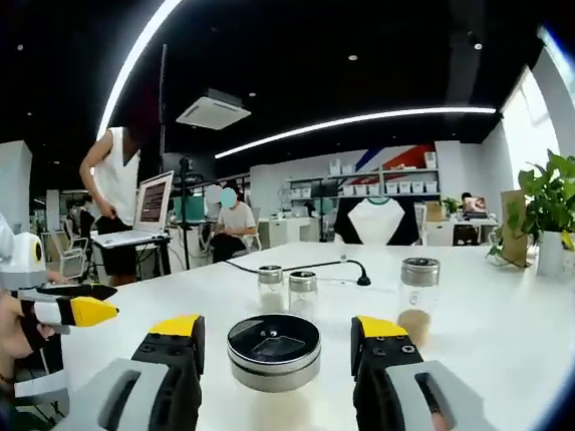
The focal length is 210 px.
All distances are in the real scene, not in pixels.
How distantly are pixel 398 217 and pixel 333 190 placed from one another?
9.752 ft

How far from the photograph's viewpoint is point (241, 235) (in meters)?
2.339

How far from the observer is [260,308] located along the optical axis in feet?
1.280

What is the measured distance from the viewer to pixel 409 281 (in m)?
0.215

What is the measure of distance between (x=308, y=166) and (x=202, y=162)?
3.949 metres

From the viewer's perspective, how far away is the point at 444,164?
3.729 m

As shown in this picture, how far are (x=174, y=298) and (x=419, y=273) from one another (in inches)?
18.88

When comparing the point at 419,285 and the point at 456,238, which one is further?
the point at 456,238

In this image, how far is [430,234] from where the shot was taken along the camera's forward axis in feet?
7.149

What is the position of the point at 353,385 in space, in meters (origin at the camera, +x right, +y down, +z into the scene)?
(0.075, 0.183, 0.167)

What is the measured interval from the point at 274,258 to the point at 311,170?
196.33 inches

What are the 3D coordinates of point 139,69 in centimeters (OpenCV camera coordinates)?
(-168.9, -174.8, 157.9)

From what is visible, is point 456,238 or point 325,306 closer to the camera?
point 325,306

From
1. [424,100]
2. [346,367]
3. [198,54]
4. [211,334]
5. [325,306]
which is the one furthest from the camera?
[424,100]

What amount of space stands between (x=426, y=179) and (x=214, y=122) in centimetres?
451.9

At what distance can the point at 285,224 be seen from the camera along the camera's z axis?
11.500 feet

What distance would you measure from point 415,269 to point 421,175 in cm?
495.9

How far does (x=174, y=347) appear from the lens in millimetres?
60

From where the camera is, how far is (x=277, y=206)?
5.994m

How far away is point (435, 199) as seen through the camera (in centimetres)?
384.7

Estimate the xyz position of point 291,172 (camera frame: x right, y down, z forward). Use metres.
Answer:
(0.117, -1.201, 5.898)

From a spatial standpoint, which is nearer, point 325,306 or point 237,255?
point 325,306

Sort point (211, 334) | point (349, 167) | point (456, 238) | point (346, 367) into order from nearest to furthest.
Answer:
point (346, 367)
point (211, 334)
point (456, 238)
point (349, 167)
